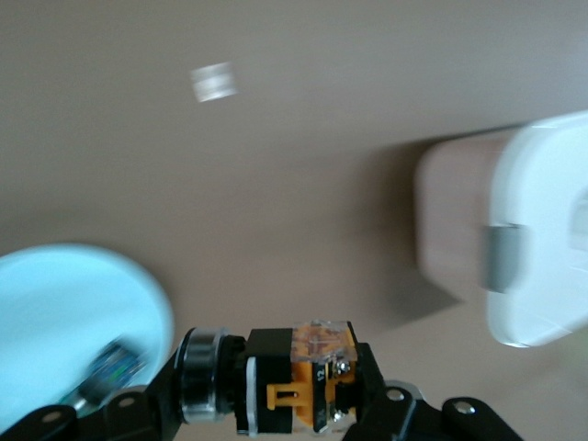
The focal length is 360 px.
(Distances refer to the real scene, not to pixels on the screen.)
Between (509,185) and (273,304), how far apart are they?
0.275 meters

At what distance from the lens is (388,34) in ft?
1.313

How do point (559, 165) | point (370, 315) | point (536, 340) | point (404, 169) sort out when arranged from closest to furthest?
1. point (559, 165)
2. point (536, 340)
3. point (404, 169)
4. point (370, 315)

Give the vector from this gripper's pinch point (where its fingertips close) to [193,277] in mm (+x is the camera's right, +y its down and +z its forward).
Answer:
(-100, -5, 216)

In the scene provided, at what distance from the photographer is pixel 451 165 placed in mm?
391

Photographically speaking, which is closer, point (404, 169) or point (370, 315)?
point (404, 169)

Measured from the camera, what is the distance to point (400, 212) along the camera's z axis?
0.463m

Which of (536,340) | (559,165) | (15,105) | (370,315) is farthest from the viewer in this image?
(370,315)

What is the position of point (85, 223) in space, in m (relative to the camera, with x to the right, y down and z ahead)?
(-0.196, -0.001, 0.329)

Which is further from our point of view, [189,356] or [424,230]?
[424,230]

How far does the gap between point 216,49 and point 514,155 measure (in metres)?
0.289

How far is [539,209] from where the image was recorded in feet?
1.068

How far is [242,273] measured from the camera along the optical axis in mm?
400

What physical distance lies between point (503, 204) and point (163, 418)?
311 mm

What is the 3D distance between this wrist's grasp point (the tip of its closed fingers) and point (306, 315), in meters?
0.286

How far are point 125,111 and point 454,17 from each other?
391 millimetres

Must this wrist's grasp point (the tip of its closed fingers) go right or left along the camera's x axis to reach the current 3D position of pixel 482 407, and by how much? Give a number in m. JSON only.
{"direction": "right", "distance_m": 0.064}

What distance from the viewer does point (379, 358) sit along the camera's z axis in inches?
20.10

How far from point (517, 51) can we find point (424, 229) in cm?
27.4

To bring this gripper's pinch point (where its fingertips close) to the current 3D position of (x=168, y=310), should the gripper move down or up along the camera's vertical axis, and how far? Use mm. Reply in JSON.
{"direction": "down", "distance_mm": 30}

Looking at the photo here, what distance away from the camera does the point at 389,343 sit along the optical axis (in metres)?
0.510

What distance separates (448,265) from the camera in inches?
16.37

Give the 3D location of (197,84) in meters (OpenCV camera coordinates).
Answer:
(-0.094, -0.133, 0.339)

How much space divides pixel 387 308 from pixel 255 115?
0.310 meters

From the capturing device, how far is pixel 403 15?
0.402m

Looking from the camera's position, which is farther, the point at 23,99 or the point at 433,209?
the point at 433,209

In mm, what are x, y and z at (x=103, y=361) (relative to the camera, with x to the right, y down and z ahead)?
(-187, 132, 341)
